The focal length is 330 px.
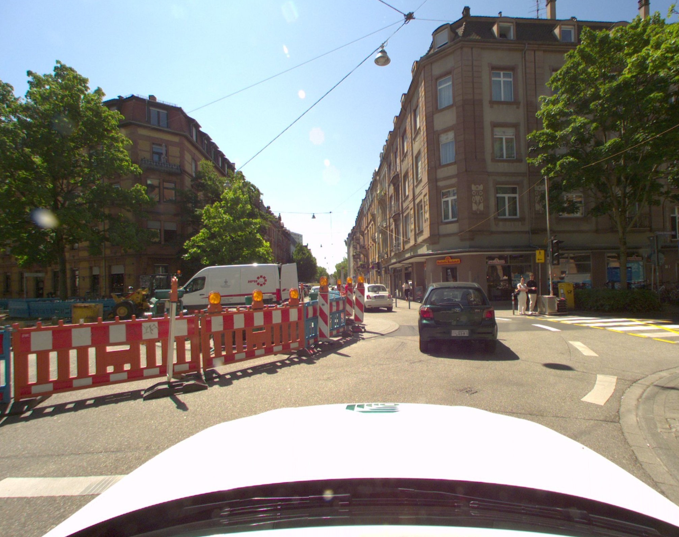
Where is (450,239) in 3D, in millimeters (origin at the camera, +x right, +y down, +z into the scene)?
(6945, -1793, 19919)

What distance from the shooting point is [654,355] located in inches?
235

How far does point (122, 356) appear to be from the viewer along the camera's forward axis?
780cm

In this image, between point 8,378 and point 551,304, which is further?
point 551,304

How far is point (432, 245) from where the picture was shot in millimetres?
21489

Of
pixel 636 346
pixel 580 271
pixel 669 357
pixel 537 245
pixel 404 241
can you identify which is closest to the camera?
pixel 669 357

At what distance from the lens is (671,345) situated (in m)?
6.77

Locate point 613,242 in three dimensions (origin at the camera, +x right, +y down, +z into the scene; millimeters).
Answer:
(16780, -1600, 18728)

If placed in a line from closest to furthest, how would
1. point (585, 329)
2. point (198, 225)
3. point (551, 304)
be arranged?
1. point (585, 329)
2. point (551, 304)
3. point (198, 225)

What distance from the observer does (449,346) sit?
266 inches

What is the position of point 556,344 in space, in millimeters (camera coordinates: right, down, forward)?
(5040, 1738, 7118)

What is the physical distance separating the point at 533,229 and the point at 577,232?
8.99 ft

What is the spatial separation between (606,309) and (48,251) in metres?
34.4

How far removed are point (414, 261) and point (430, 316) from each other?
1797cm

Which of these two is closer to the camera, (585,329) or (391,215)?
(585,329)

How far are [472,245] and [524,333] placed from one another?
1101cm

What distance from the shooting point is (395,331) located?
9.78 metres

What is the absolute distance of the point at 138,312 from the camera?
19.1 meters

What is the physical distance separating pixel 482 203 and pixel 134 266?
29.2 m

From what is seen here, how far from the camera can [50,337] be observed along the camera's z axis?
501 centimetres

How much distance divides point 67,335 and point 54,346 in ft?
0.67

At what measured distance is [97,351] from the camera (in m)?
8.73

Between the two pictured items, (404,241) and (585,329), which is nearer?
(585,329)
